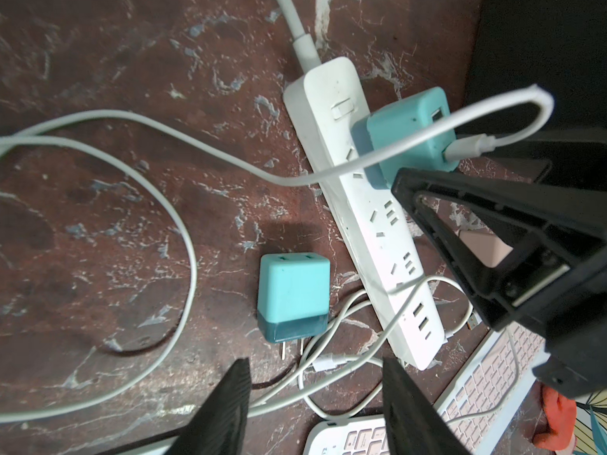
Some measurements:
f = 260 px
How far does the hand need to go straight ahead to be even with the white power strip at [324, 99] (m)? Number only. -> 0.097
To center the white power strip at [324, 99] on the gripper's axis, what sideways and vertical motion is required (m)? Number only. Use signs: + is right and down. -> [0.006, -0.079]
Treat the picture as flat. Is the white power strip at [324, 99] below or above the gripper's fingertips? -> above
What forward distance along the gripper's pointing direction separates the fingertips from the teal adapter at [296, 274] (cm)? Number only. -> 5.9
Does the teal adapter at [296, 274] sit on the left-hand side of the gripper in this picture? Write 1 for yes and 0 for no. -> 1
